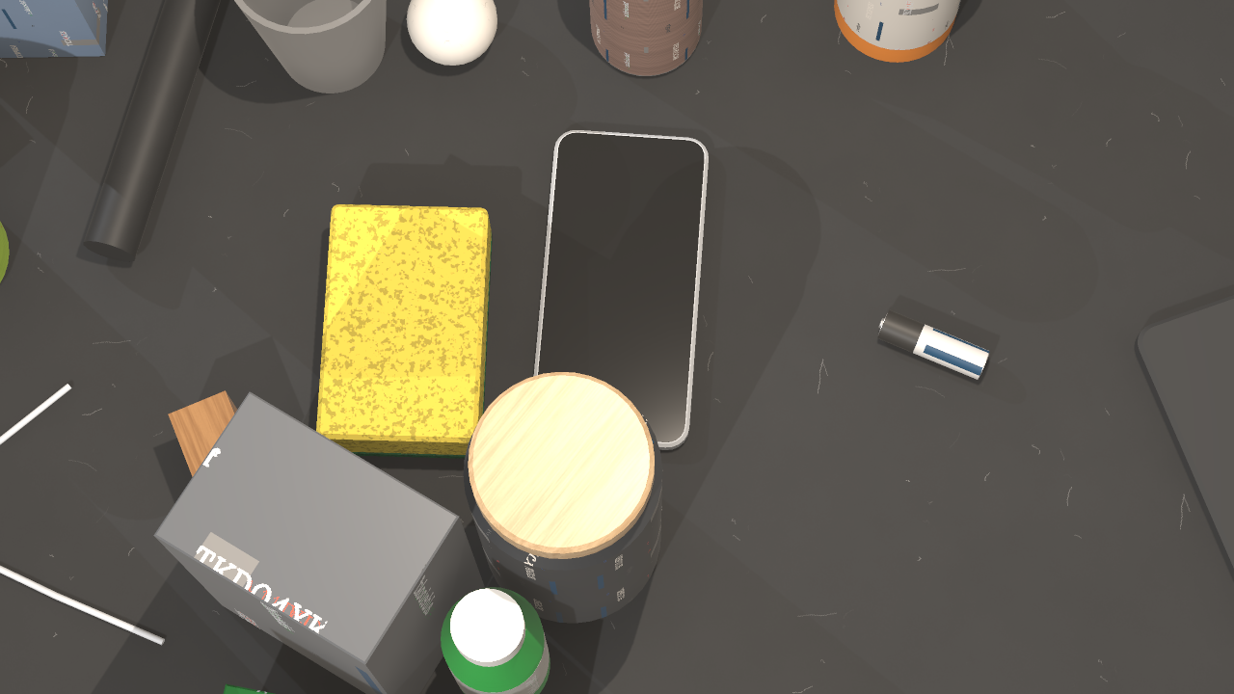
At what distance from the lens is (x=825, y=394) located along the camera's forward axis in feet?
3.638

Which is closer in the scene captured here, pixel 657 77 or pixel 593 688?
pixel 593 688

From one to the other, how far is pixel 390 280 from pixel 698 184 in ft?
0.501

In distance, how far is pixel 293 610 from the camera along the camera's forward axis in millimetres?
926

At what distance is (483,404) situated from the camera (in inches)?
43.48

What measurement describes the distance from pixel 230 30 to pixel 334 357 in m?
0.187

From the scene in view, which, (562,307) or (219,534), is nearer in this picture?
(219,534)

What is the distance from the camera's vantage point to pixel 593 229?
44.24 inches

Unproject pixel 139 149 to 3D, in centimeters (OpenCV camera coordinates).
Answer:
(-22.2, -9.2, 111.9)

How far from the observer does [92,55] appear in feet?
3.800

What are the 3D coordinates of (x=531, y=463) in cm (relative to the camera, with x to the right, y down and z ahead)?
(-3.3, 4.6, 94.6)

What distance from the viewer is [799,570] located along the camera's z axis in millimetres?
1086

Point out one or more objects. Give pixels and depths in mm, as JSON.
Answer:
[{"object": "ball", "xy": [452, 29], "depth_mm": 1120}, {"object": "box", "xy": [322, 550], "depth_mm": 932}]

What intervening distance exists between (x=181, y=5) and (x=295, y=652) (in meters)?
0.310

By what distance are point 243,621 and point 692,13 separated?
343 millimetres

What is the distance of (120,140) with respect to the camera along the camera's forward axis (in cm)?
112.6

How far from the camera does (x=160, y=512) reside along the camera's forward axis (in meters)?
1.097

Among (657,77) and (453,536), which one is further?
(657,77)
